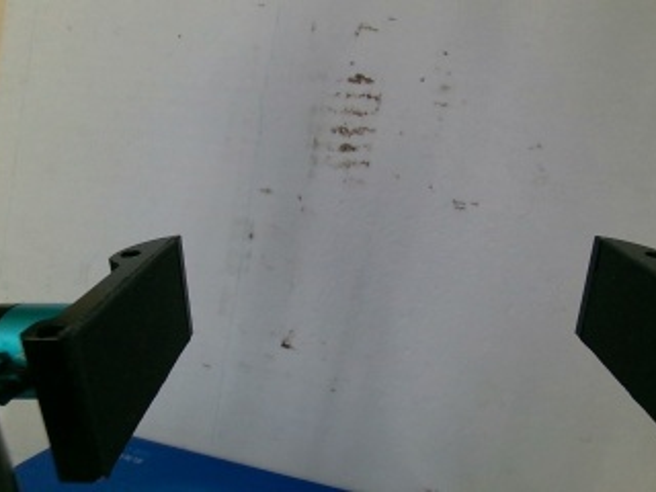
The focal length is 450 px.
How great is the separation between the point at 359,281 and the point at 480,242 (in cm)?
8.1

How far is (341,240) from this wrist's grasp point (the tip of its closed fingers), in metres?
0.178

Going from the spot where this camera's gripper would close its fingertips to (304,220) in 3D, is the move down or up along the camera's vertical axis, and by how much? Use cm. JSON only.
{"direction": "up", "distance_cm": 2.4}

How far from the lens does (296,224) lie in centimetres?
29.6

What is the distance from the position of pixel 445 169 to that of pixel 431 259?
0.058 meters

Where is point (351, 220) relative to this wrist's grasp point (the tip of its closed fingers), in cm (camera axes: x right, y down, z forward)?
(0.2, -2.4, 17.7)

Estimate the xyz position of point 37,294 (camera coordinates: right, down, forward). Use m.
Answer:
(-0.209, 0.035, 0.327)

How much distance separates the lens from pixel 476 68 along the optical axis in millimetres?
277

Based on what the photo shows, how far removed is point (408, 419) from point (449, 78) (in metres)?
0.220

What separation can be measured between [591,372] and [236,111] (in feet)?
0.925

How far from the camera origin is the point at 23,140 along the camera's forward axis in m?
0.328

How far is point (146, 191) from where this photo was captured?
0.313 m

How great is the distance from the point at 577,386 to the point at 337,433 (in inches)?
6.07

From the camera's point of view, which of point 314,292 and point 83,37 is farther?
point 83,37

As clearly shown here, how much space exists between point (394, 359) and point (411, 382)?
18 millimetres

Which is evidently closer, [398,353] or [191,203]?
[398,353]

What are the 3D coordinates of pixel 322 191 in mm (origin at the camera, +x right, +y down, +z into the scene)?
(-3, -36, 293)

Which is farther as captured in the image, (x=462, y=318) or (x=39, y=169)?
(x=39, y=169)

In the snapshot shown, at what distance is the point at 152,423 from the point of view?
31.3 centimetres

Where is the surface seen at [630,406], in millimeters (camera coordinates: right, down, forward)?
(185, 98, 263)

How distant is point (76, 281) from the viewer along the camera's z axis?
0.322m

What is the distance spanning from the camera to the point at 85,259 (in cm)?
32.1

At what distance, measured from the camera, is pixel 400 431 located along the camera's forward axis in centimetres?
28.5

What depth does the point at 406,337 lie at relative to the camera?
28.4 centimetres

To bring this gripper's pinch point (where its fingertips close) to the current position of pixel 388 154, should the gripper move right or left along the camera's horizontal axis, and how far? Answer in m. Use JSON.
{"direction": "right", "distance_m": 0.025}
